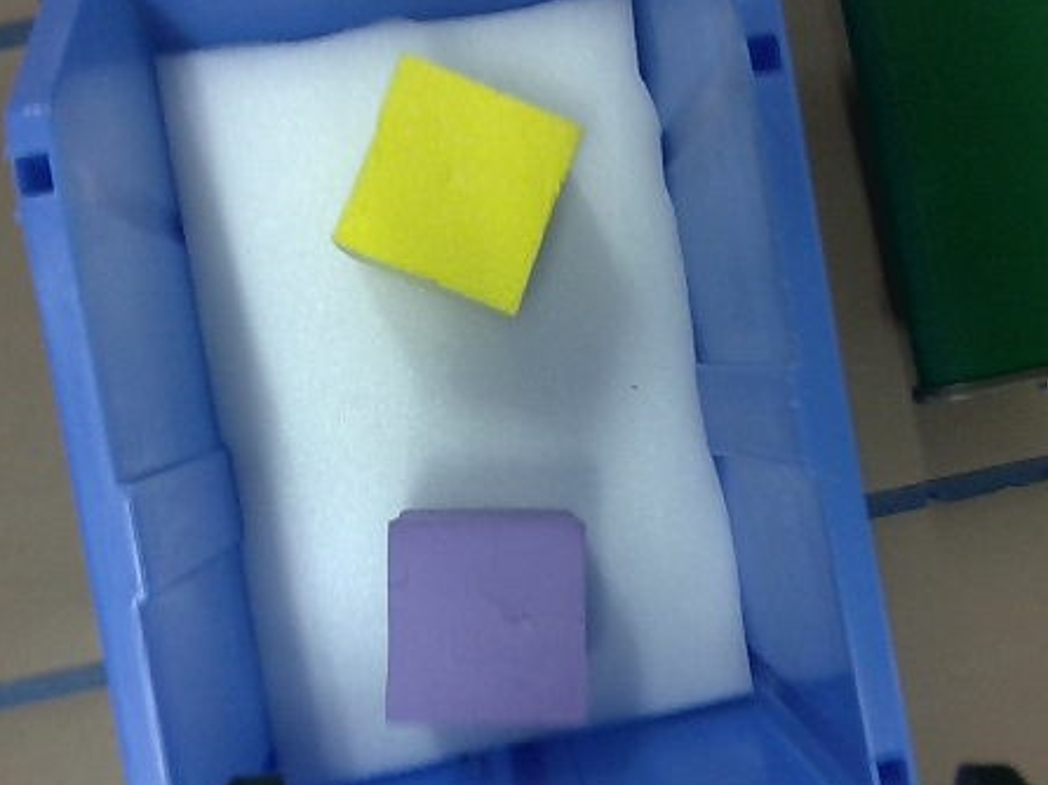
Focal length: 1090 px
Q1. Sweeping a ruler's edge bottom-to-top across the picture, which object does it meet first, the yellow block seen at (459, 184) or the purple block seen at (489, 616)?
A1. the purple block

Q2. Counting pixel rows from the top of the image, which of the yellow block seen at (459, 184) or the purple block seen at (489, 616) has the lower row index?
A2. the yellow block

